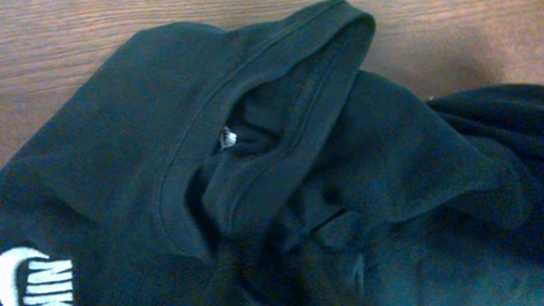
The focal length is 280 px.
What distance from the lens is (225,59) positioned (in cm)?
13.5

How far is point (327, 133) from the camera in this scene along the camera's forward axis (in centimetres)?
12.6

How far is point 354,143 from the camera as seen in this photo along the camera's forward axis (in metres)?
0.129

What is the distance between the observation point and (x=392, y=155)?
0.408ft

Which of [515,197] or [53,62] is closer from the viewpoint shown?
[515,197]

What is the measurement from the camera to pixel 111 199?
11.6 cm

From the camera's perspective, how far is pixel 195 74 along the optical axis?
0.134 m

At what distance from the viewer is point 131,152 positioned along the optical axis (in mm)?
123

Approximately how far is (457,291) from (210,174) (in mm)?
132

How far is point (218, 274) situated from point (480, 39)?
24.2 centimetres

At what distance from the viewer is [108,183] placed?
0.118 metres

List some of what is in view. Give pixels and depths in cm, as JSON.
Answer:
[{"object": "shirt", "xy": [153, 110], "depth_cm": 12.9}, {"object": "white logo", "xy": [35, 276], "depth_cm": 10.3}, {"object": "collar", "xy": [280, 110], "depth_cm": 12.9}]

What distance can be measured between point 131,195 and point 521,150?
0.182 meters

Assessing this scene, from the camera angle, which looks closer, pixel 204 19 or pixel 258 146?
pixel 258 146

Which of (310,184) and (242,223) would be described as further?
(310,184)

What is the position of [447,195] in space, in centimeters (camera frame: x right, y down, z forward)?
(7.5, 1.8, 11.8)

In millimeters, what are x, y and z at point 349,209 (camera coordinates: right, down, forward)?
(36, 26, 128)

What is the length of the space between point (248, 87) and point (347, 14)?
63mm
